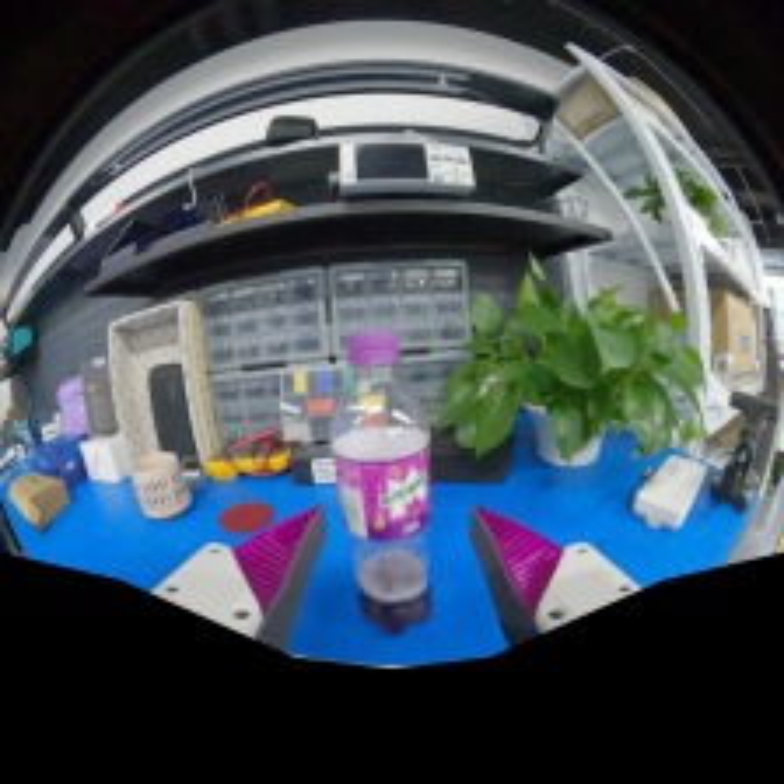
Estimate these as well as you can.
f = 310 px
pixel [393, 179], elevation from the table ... 473 millimeters
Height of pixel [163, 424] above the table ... 115 millimeters
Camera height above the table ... 237 millimeters
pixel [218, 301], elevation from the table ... 343 millimeters
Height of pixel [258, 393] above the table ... 144 millimeters
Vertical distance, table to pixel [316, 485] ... 0 millimeters
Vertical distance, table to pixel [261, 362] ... 205 millimeters
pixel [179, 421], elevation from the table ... 119 millimeters
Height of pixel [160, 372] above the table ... 219 millimeters
